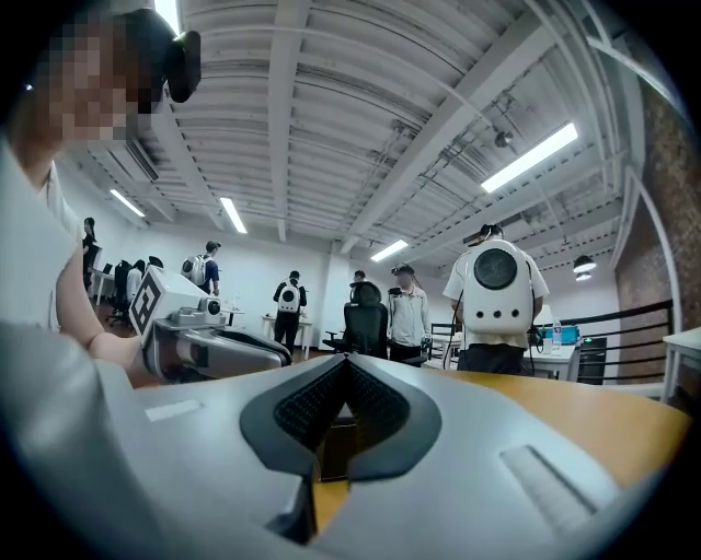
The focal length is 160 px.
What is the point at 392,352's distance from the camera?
1.686 metres

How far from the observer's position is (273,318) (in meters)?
3.197

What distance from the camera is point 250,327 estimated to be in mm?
3554

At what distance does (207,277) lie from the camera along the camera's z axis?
1.975 m

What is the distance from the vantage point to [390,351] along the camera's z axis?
66.94 inches

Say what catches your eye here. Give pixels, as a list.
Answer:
- dark box (331, 439)

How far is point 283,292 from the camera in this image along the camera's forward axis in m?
2.491

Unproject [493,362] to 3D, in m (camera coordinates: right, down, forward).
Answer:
(0.633, 0.381, 0.543)

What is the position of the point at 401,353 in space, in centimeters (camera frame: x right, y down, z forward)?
(54.7, 82.1, 161.3)

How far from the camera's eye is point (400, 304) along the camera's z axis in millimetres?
1710

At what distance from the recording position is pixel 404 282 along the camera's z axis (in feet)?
5.752
